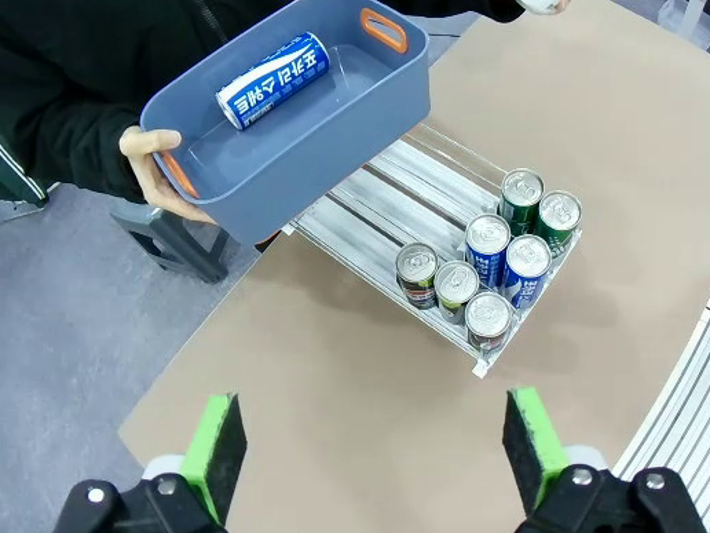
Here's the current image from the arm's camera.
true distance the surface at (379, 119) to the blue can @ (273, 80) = 141 mm
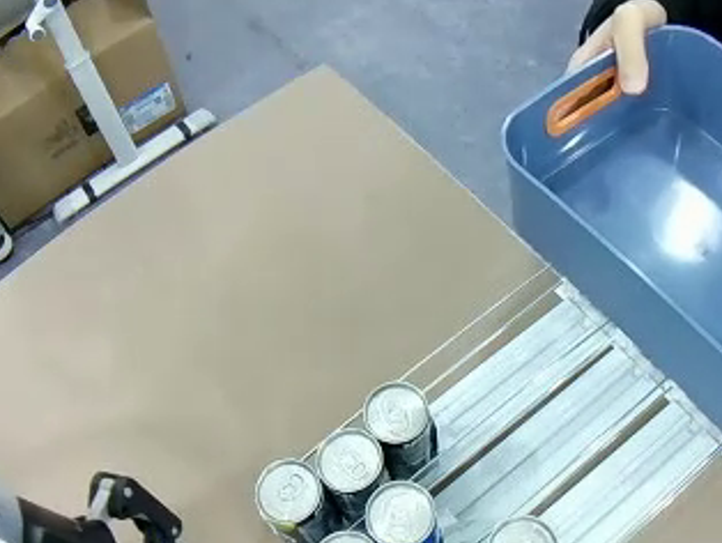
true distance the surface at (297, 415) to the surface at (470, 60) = 1639 mm
